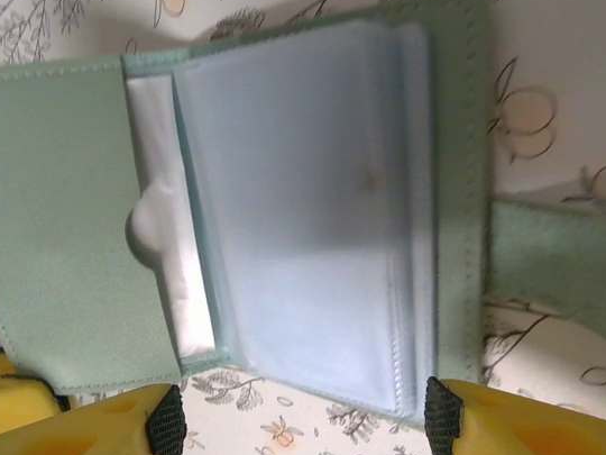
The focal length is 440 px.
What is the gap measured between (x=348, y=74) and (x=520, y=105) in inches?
1.41

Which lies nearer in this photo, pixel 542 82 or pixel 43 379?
pixel 542 82

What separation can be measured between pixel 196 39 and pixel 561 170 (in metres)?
0.099

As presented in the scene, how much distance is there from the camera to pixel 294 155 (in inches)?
4.37

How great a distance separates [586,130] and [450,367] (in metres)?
0.063

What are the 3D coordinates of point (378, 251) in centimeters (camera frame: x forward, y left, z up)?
(10.8, -1.9, -0.6)

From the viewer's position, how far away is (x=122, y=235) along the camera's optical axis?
5.30 inches

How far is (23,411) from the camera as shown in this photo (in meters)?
0.141

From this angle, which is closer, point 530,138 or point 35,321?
point 530,138

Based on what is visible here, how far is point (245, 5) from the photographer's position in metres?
0.112

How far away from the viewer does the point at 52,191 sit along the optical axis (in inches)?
5.03

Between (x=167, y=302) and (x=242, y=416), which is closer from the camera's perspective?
(x=167, y=302)

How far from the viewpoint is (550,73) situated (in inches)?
3.19

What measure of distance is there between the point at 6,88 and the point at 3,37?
8.6 cm

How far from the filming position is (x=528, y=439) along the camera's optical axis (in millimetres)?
70

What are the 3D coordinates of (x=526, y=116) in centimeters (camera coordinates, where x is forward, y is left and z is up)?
(8.5, -4.3, 2.2)

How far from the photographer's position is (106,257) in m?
0.135

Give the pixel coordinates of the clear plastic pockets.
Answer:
[308,212]
